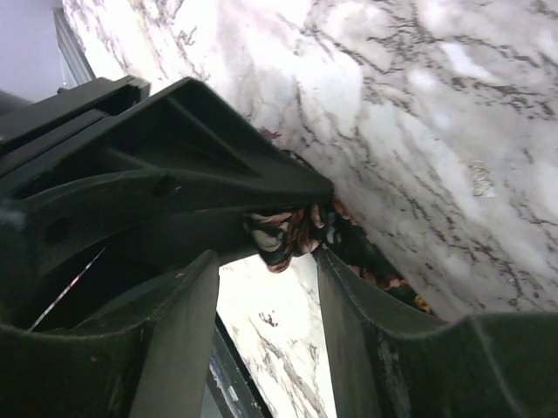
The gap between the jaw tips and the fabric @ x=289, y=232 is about 1.4 cm.
